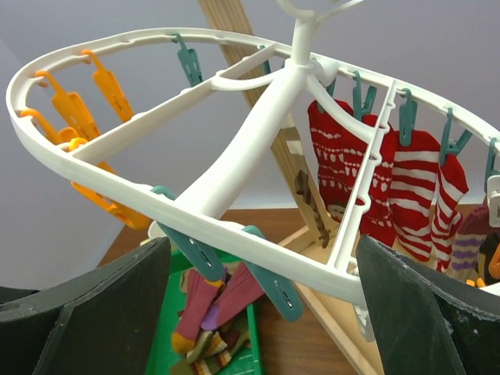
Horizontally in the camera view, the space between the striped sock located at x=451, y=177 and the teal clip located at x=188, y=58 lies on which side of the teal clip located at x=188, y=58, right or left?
right
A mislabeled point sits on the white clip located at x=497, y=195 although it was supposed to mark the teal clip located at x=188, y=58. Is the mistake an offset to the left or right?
right
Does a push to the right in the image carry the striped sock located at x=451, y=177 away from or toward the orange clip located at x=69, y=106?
away from
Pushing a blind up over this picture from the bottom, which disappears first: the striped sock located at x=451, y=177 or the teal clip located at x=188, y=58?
the striped sock
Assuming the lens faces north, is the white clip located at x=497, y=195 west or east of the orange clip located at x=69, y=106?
east
